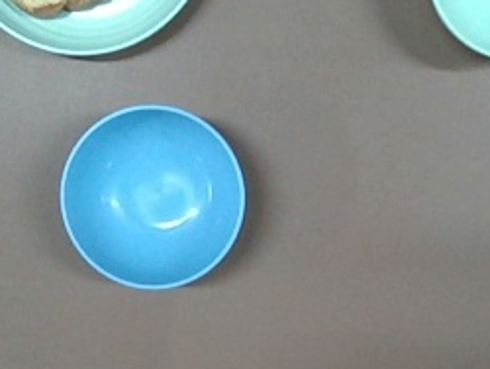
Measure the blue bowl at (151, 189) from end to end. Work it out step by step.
Real span: about 13.5 cm
Opposite edges: (61, 196), (244, 196)
Span in pixels = 244 - 61 = 183 px
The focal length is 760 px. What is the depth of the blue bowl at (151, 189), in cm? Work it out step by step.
Distance = focal length * real span / span in pixels = 760 * 13.5 / 183 = 56.1 cm
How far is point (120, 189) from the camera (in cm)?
59.0
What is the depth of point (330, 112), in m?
0.594
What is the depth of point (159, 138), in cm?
57.5
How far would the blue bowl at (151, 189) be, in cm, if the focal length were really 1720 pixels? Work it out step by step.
Distance = focal length * real span / span in pixels = 1720 * 13.5 / 183 = 126.9 cm
